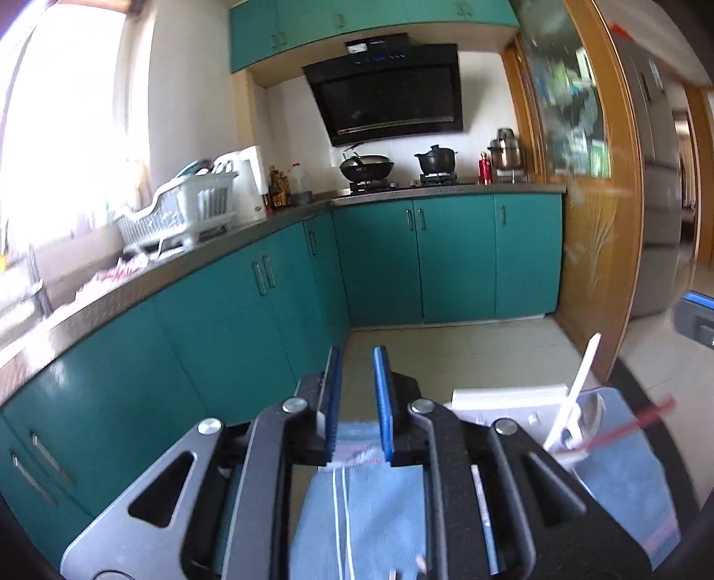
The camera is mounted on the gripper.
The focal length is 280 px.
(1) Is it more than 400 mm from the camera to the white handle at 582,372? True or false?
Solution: false
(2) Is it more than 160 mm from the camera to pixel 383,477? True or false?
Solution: true
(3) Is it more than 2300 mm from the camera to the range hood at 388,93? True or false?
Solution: false
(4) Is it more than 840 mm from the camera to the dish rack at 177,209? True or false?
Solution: false
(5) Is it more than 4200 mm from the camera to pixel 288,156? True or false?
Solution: false
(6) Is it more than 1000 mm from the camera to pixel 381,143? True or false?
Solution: true
